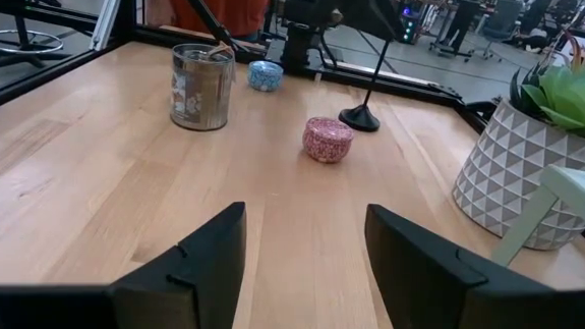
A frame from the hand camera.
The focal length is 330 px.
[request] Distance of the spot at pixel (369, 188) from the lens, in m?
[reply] I'd estimate 0.396 m.
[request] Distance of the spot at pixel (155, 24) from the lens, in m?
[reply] I'd estimate 0.735 m.
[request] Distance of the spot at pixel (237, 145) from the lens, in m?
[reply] I'd estimate 0.414 m.
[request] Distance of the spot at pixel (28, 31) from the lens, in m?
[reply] I'd estimate 2.424 m.
